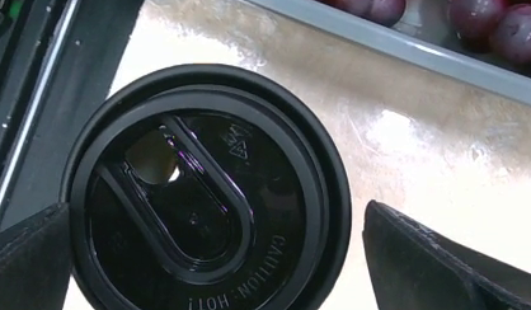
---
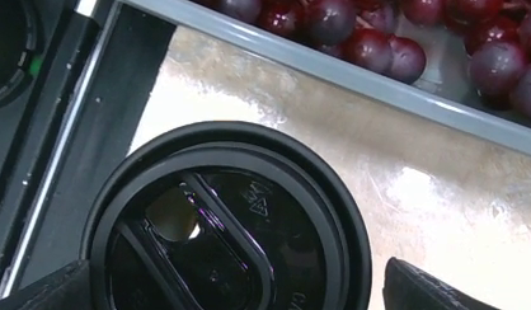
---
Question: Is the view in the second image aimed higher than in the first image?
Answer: Yes

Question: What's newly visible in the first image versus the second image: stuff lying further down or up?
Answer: Down

